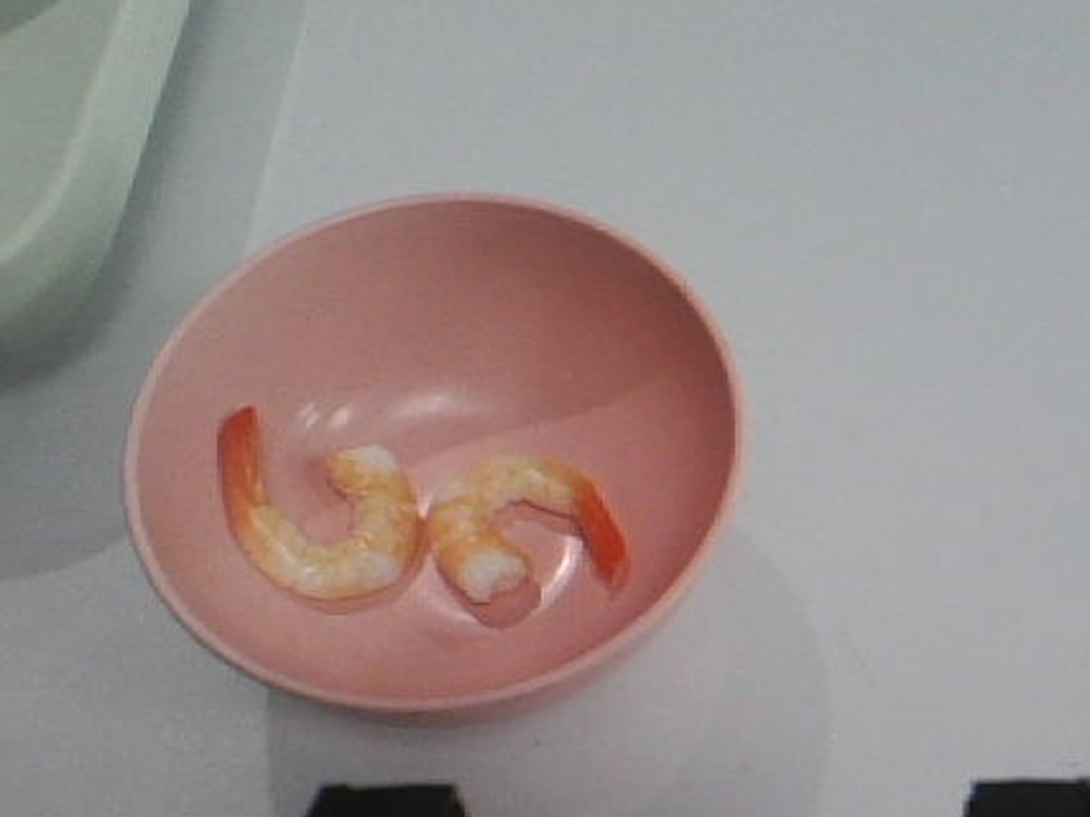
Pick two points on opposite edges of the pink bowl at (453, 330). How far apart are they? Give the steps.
Actual size ≈ 13.2 cm
Opposite edges: (126, 455), (739, 455)
Apparent size = 739 - 126 = 613 px
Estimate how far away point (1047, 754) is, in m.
0.306
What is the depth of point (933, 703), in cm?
31.2
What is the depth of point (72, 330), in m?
0.362
